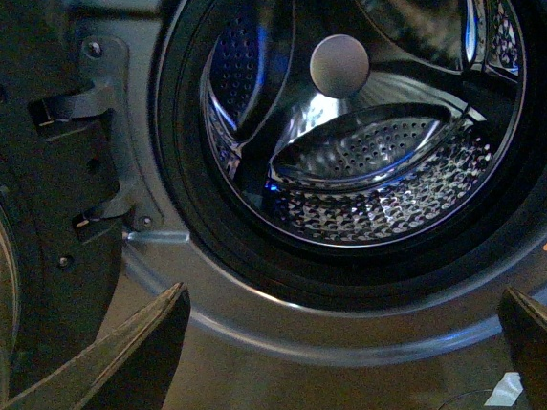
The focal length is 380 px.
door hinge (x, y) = (86, 104)
